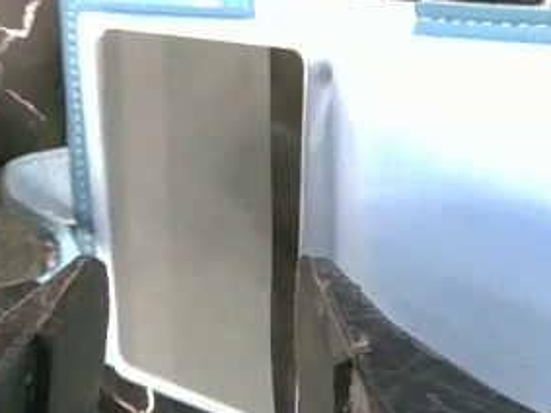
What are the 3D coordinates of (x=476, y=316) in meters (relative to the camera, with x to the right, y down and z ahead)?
(0.038, 0.021, 0.162)

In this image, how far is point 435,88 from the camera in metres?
0.16

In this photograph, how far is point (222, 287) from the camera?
19.5cm

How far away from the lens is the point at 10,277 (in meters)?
0.19

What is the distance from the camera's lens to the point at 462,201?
0.16m

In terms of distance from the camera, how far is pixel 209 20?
182 mm

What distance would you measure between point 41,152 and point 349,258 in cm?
9.1

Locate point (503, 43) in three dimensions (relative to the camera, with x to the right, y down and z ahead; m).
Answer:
(0.040, -0.029, 0.148)

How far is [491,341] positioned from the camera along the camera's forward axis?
0.528 ft

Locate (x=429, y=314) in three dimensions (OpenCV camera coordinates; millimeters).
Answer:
(30, 21, 167)

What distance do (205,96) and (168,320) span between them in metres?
0.06

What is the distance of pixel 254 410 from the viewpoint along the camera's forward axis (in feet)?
0.66

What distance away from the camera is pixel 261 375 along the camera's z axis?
0.644ft

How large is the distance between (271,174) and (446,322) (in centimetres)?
4.7

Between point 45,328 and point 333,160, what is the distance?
0.08 meters

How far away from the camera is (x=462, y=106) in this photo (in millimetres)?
154
